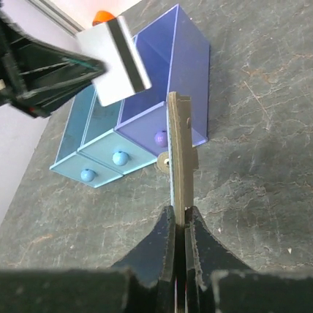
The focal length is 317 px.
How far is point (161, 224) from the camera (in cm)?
11.6
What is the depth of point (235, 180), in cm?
30.6
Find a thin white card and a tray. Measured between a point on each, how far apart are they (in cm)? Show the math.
Thin white card: pixel (114, 62), depth ≈ 32.2 cm
Tray: pixel (186, 80), depth ≈ 35.2 cm
Difference across the image ≈ 7.5 cm
Depth difference = 35.2 - 32.2 = 3.0 cm
Total distance = sqrt(difference across the image^2 + depth difference^2) = sqrt(7.5^2 + 3.0^2) = 8.1 cm
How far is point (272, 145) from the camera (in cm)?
29.3
